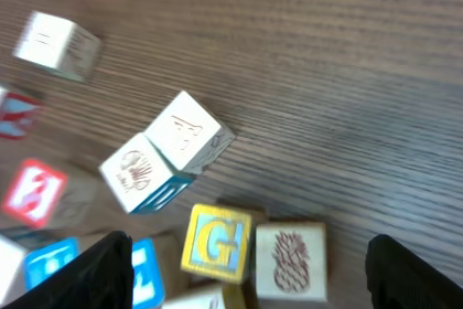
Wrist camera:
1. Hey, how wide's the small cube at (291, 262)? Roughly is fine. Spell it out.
three centimetres
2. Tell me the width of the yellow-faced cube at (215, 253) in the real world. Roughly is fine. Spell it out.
three centimetres
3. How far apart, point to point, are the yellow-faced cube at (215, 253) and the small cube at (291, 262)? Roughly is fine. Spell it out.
three centimetres
